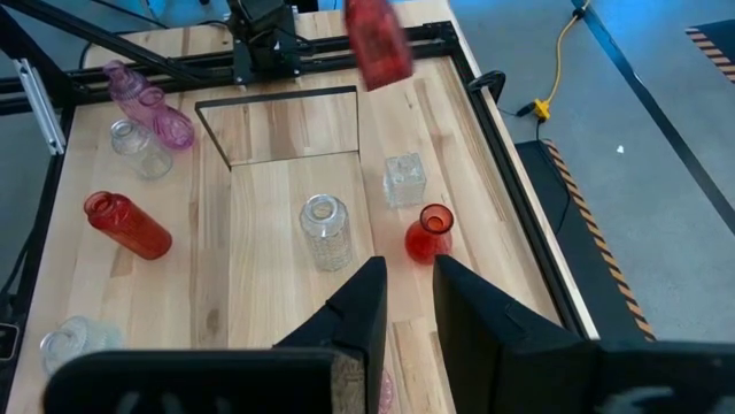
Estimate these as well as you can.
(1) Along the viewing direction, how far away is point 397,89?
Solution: About 0.716m.
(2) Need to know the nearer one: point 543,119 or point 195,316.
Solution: Point 195,316.
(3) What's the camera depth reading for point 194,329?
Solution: About 0.507m.
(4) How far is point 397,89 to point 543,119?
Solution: About 1.315m.
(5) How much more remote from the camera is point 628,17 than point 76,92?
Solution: About 1.521m.
